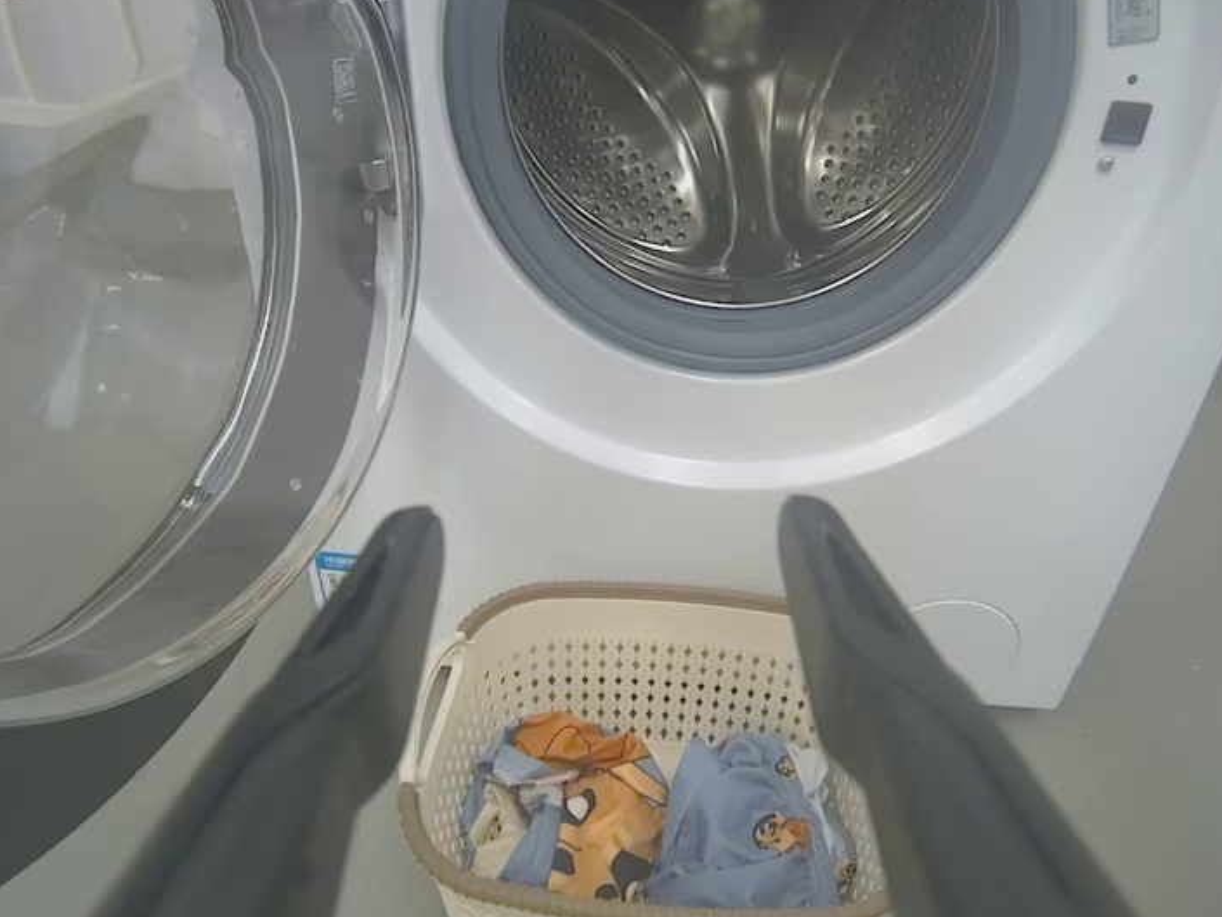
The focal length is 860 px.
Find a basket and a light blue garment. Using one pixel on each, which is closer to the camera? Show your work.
Basket: pixel (661, 659), depth ≈ 61.4 cm
Light blue garment: pixel (739, 798), depth ≈ 51.5 cm
Compare the depths: 51.5 < 61.4
Answer: light blue garment
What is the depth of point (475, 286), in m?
0.519
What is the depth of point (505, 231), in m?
0.501
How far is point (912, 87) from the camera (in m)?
0.469
